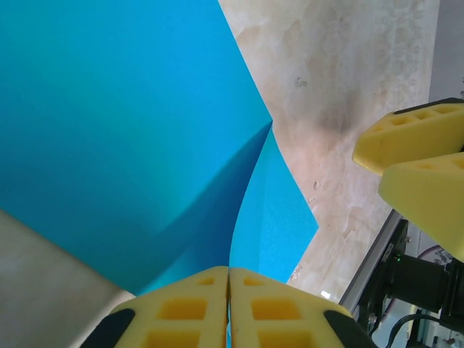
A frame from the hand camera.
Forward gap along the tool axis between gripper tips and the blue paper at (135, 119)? 1.6 centimeters
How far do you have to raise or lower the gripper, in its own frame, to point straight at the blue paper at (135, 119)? 4.9 centimeters up
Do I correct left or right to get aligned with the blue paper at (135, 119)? left
